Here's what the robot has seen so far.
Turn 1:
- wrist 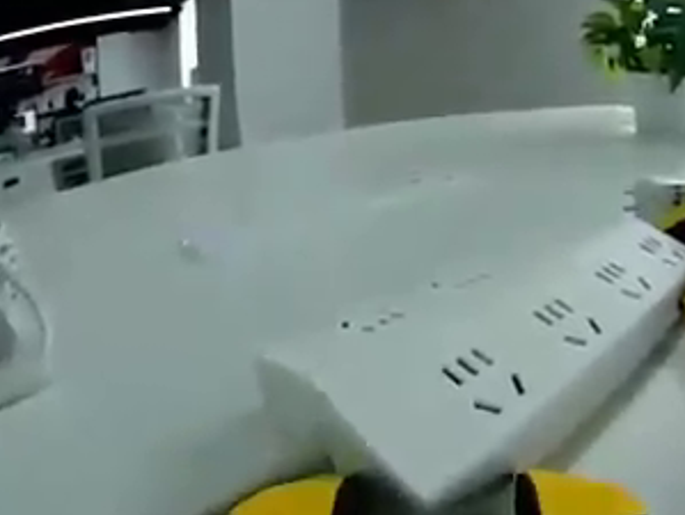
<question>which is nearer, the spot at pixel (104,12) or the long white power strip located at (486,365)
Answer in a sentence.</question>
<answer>The long white power strip located at (486,365) is the nearer one.</answer>
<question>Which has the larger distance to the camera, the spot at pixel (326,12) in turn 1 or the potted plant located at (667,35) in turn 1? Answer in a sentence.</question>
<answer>The spot at pixel (326,12) in turn 1 lies farther out.</answer>
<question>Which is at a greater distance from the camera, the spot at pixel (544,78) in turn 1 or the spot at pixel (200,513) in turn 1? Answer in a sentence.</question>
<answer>The spot at pixel (544,78) in turn 1 is further.</answer>
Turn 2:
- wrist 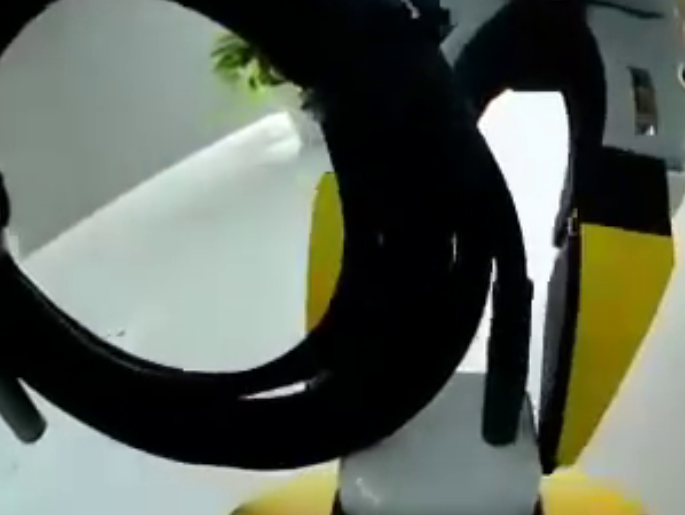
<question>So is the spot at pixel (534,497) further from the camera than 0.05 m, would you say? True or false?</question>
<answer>true</answer>
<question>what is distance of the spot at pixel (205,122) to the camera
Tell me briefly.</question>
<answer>Estimated at 2.22 m.</answer>
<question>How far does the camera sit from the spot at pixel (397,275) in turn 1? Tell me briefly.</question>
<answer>0.27 m from the camera.</answer>
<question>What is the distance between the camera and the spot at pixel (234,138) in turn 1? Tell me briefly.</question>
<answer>2.46 m, roughly.</answer>
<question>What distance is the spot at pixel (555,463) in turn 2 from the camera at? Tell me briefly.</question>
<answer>About 0.08 m from the camera.</answer>
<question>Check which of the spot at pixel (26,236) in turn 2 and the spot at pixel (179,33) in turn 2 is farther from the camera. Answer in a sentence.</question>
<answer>The spot at pixel (26,236) in turn 2 is the more distant one.</answer>
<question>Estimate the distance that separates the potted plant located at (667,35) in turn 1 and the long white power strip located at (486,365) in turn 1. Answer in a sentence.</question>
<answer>It's about 0.86 m.</answer>
